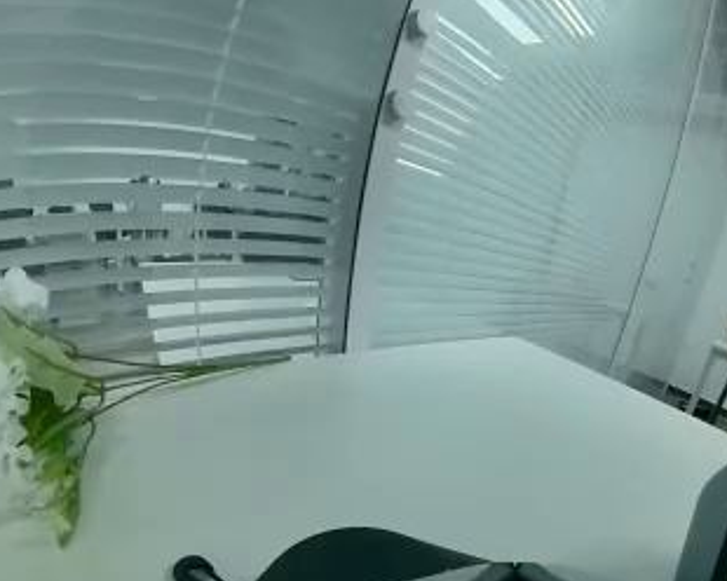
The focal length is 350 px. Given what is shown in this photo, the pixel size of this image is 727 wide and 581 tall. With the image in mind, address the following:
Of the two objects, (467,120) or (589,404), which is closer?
(589,404)

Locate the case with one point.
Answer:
(341, 565)

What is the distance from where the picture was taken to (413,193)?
0.462 meters

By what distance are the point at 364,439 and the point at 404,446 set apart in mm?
32

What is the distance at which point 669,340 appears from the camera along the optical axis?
156.3 cm

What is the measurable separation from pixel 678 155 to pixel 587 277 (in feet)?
2.505

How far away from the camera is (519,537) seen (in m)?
0.168

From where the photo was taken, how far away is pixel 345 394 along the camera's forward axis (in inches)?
13.45

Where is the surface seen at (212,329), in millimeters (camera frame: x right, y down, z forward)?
(-160, 35, 397)

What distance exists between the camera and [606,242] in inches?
31.84

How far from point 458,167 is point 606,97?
1.554 feet

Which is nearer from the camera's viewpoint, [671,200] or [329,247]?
[329,247]

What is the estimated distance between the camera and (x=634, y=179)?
0.820 metres

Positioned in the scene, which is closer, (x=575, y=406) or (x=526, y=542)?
(x=526, y=542)

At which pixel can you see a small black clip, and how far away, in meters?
[200, 579], 0.144 meters

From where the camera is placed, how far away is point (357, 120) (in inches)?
16.17

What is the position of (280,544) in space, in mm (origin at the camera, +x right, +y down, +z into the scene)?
(-55, 128, 167)

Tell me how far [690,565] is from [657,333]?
1.824 meters

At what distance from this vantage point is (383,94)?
41.0cm
